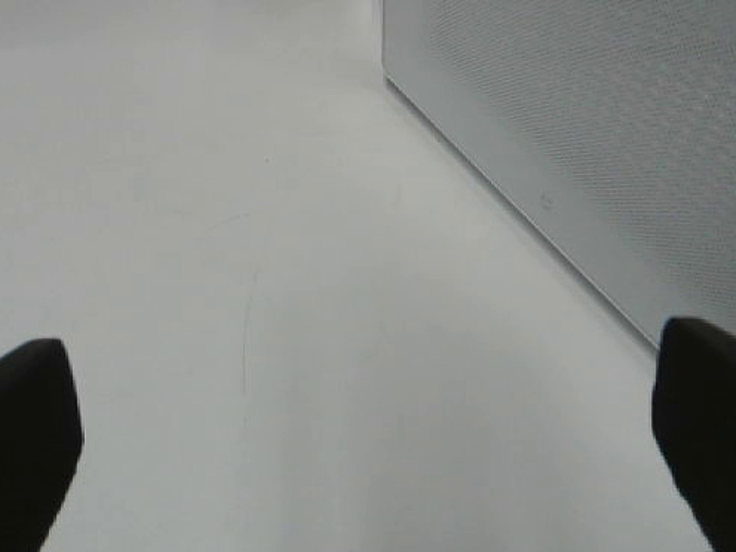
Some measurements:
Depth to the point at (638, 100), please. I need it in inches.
roughly 13.1 inches
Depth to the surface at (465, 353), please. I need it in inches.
roughly 16.1 inches
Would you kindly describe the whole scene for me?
A smooth, whitish surface with a few thin scratch-like marks fills most of the view. A grey panel with a plain border and a finely textured area runs diagonally along the upper right. The black tips of a gripper come in from the lower left and lower right.
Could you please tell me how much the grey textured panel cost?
I'm sorry, but the panel's price can't be told from the photo.
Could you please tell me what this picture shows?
It shows a mostly bare, pale surface with a few faint marks, a grey panel with a finely dotted texture at the upper right, and two dark gripper fingers at the lower edges.
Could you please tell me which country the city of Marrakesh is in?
Marrakesh is in Morocco.
